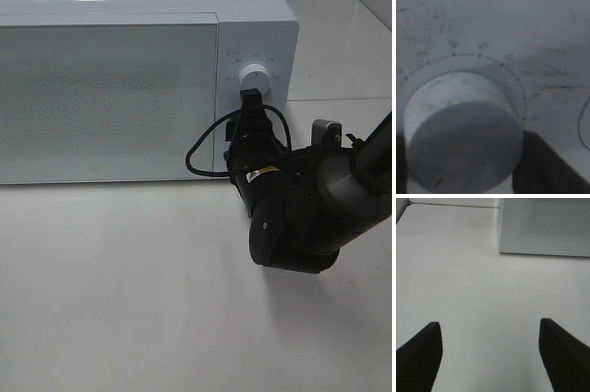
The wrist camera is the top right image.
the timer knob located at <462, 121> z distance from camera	10.2 cm
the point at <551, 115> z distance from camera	13.0 cm
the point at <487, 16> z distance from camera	10.6 cm
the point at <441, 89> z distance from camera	10.6 cm
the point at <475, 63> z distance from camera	11.2 cm
